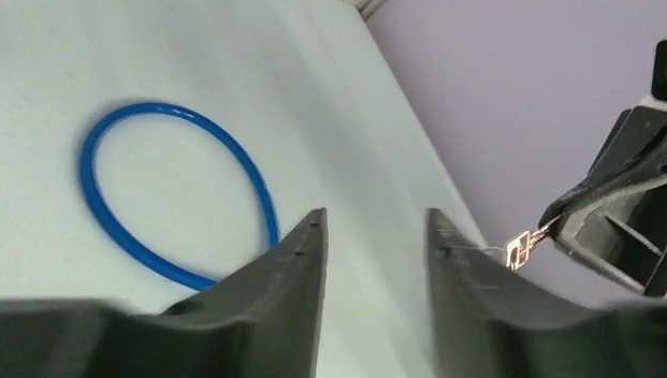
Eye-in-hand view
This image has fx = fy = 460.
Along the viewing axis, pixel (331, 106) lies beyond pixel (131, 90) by 0.21 meters.
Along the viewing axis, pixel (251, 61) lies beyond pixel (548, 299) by 0.54 meters.
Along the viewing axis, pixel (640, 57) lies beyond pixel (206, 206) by 0.18 meters.
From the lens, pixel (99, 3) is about 0.51 meters away.
